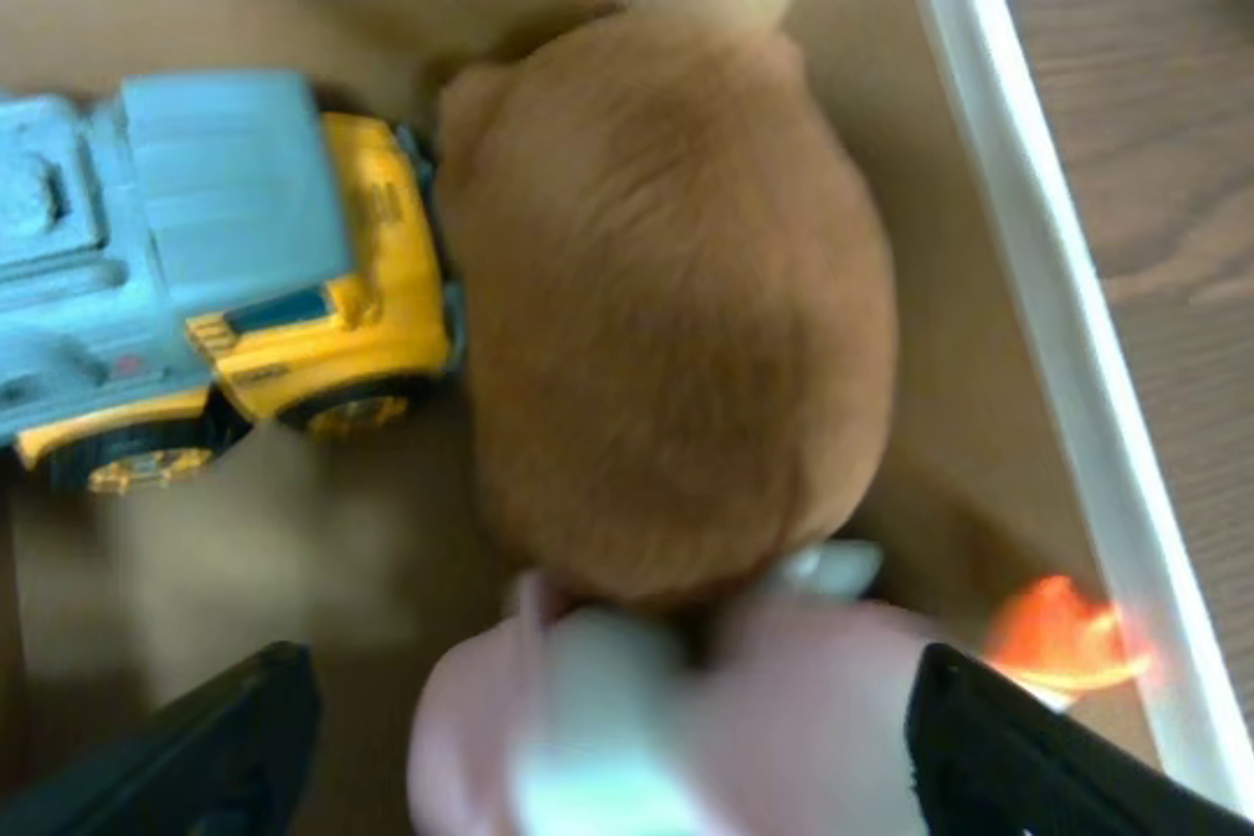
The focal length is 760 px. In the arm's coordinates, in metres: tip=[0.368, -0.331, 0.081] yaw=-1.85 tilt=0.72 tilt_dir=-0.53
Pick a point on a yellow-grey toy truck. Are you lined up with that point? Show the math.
Yellow-grey toy truck: pixel (147, 268)
Going straight down, the gripper lands at: (555, 666)
Gap right in the image ≈ -0.067 m
Gap up in the image ≈ 0.058 m
Image right, in the arm's axes = (cos(yaw), sin(yaw)) = (cos(-1.85), sin(-1.85)) = (-0.276, -0.961)
Image up, in the arm's axes = (-sin(yaw), cos(yaw)) = (0.961, -0.276)
Move = gap right × image right + gap up × image up = -0.067 × (-0.276, -0.961) + 0.058 × (0.961, -0.276) = (0.074, 0.048) m
Goal = tip + move = (0.368, -0.331) + (0.074, 0.048) = (0.442, -0.283) m
Length of the move = √(0.074² + 0.048²) = 0.088 m
Lined up (within 0.02 m)? 0.088 ≥ 0.02, so no
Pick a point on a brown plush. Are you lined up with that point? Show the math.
Brown plush: pixel (665, 235)
Going straight down, the gripper lands at: (555, 666)
Gap right in the image ≈ 0.008 m
Gap up in the image ≈ 0.062 m
Image right, in the arm's axes = (cos(yaw), sin(yaw)) = (cos(-1.85), sin(-1.85)) = (-0.276, -0.961)
Image up, in the arm's axes = (-sin(yaw), cos(yaw)) = (0.961, -0.276)
Move = gap right × image right + gap up × image up = 0.008 × (-0.276, -0.961) + 0.062 × (0.961, -0.276) = (0.057, -0.025) m
Goal = tip + move = (0.368, -0.331) + (0.057, -0.025) = (0.425, -0.356) m
Length of the move = √(0.057² + (-0.025)²) = 0.062 m
Lined up (within 0.02 m)? 0.062 ≥ 0.02, so no
